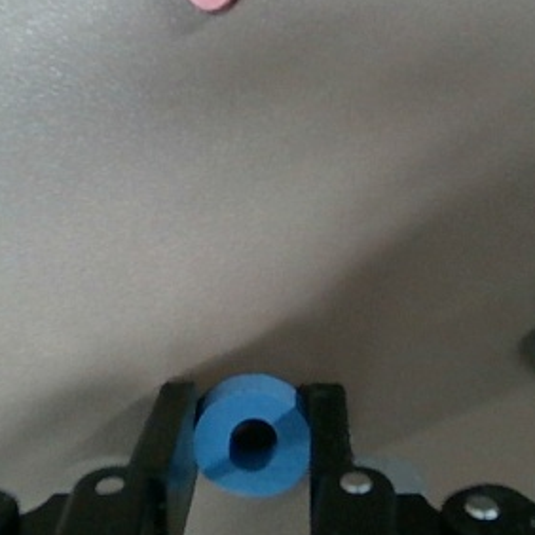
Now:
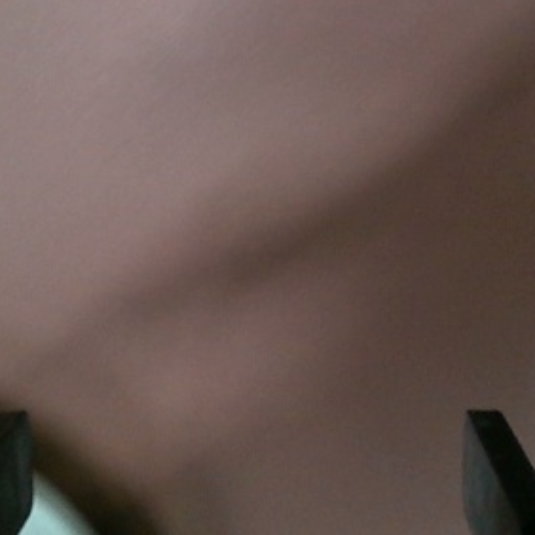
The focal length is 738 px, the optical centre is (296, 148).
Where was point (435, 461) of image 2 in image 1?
out of view
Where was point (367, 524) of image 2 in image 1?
out of view
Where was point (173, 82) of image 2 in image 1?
out of view
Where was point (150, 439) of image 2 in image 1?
out of view
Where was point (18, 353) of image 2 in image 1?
out of view
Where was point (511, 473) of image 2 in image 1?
on the gripper
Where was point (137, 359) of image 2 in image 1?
out of view
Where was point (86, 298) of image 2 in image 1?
out of view
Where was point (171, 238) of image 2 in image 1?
out of view
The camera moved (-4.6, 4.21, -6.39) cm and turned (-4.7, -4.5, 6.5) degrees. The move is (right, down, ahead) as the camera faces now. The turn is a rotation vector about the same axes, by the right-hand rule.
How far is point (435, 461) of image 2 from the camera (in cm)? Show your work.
Match in image 1: out of view, so can't triangulate
Estimated depth ~ 25.3 cm
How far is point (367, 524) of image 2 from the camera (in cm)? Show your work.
Match in image 1: out of view, so can't triangulate
Estimated depth ~ 26.1 cm
